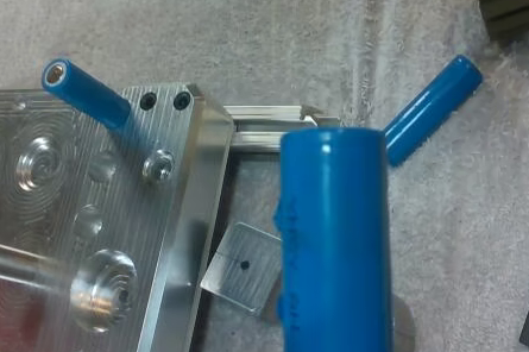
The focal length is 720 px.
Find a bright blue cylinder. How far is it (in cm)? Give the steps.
Pixel: (459, 79)
Endpoints: (416, 98), (441, 123)
Apparent span = √((441 - 416)² + (123 - 98)²) = 35 px
Real span ≈ 1.8 cm
Distance = focal length · real span / apparent span = 720 · 1.8 / 35 = 37.0 cm
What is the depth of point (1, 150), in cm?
42.3
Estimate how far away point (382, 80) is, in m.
0.398
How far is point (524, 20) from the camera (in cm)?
35.1
